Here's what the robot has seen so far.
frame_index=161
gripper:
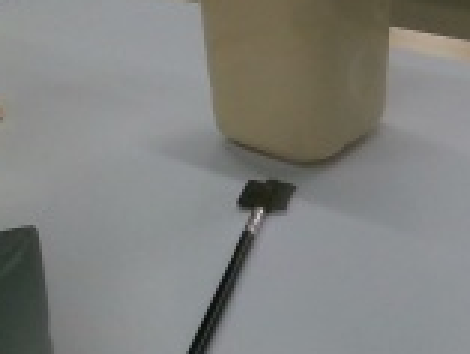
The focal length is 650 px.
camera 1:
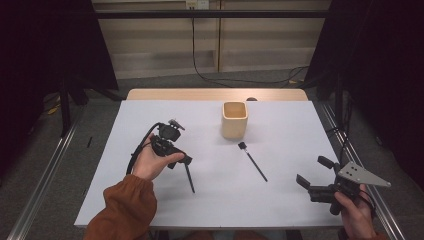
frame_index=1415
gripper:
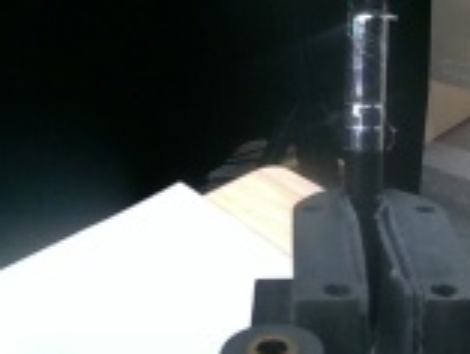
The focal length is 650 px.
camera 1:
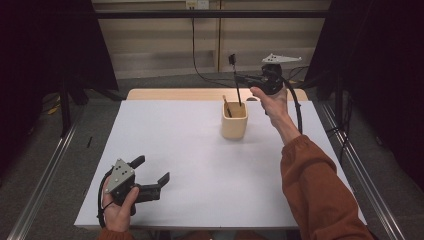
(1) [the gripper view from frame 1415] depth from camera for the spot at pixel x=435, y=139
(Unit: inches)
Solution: 74.1 inches
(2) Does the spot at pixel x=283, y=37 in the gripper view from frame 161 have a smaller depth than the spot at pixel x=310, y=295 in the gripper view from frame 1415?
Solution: no
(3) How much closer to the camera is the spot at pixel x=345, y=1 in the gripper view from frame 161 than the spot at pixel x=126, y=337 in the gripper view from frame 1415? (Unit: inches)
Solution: 5.2 inches
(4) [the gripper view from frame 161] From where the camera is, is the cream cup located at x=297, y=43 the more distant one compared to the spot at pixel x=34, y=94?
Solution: no
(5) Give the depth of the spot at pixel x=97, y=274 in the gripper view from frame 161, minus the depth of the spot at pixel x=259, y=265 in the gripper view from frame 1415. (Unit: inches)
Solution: -7.5 inches
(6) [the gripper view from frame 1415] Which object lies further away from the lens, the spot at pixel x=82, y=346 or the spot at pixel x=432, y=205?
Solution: the spot at pixel x=82, y=346
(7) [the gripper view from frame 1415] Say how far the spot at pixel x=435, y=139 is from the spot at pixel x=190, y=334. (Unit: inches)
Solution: 62.7 inches
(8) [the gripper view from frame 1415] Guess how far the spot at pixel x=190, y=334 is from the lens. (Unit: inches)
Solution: 17.1 inches
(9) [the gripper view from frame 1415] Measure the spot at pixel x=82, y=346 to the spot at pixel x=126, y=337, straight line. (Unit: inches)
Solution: 1.2 inches
